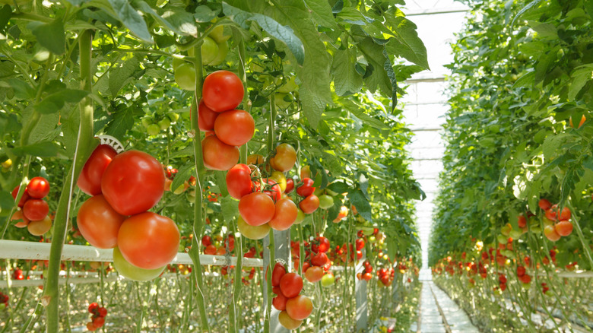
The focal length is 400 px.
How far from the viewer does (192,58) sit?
1.95 ft

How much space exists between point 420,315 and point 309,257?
939 centimetres

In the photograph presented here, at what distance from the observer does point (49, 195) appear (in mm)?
2736

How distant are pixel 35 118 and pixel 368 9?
0.68 m

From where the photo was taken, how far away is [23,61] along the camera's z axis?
2.38ft

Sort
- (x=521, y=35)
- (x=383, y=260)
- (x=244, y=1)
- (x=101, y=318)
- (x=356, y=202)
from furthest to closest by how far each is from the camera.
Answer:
(x=383, y=260) → (x=101, y=318) → (x=521, y=35) → (x=356, y=202) → (x=244, y=1)

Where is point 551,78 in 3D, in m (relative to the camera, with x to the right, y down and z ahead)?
(0.80, -0.28, 1.27)

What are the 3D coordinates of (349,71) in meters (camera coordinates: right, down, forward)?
(0.09, -0.16, 0.68)

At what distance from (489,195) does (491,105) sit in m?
0.63

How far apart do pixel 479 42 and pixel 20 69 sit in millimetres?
2643

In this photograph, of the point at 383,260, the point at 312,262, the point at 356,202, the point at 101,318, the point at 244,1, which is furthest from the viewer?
the point at 383,260

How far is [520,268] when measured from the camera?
151 inches

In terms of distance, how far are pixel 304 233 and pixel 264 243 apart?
1.65m

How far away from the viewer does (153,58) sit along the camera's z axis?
840 mm

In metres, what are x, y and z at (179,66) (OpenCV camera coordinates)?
(-0.19, -0.16, 0.65)

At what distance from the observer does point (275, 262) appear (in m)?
1.14

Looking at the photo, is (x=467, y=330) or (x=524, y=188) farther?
(x=467, y=330)

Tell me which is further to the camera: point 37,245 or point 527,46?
point 527,46

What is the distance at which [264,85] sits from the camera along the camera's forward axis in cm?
103

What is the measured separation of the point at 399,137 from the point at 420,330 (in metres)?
5.48

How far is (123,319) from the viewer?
6184mm

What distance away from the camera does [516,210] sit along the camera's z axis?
3096mm

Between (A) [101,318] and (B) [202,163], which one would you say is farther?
(A) [101,318]
